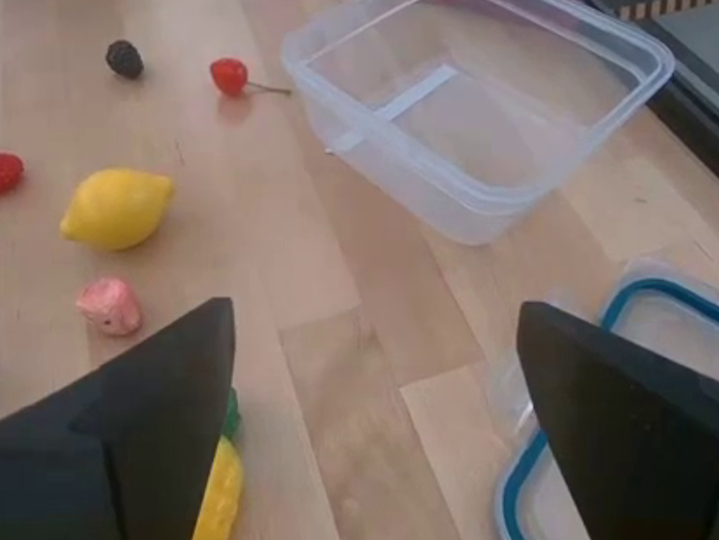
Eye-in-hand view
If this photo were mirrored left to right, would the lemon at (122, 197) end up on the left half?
no
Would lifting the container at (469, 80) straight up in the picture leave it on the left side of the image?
no
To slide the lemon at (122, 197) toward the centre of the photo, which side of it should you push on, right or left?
left
